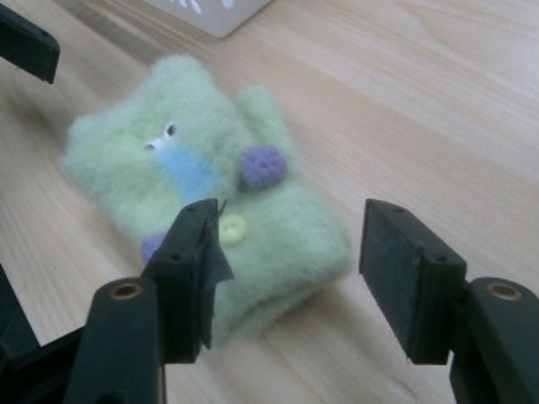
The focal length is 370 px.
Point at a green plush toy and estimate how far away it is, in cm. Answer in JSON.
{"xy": [182, 147], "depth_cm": 13.8}
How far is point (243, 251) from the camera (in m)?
0.113
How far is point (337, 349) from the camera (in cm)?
13.0
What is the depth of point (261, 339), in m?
0.138
